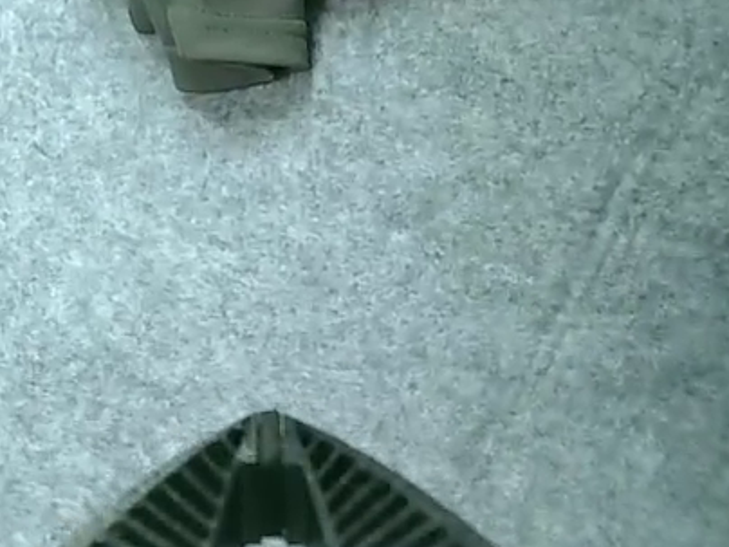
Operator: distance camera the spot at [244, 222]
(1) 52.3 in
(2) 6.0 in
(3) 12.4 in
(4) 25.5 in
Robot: 3
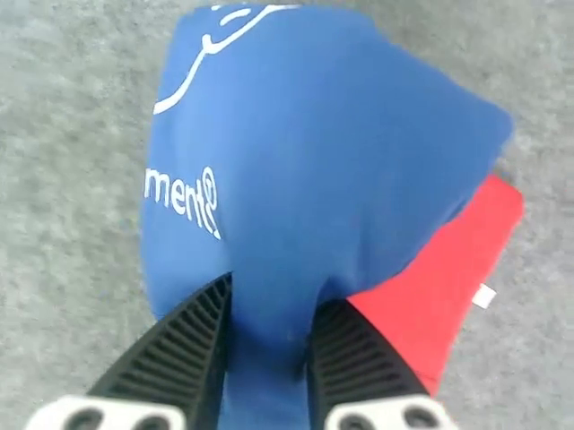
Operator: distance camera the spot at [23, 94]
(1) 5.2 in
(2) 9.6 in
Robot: 2
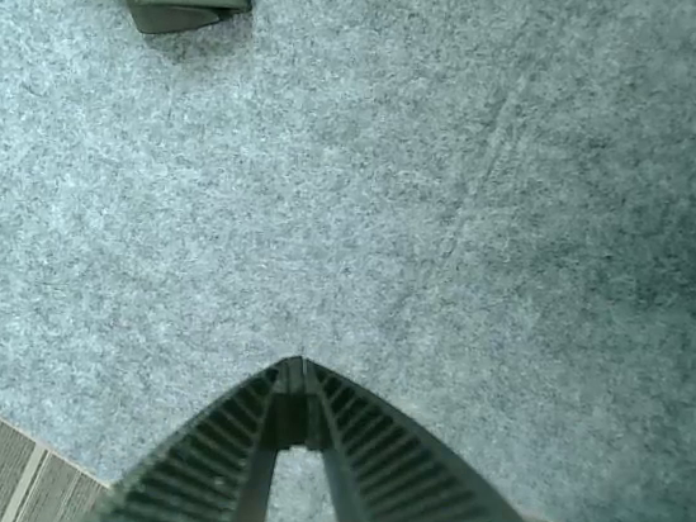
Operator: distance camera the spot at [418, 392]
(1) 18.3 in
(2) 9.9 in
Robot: 2
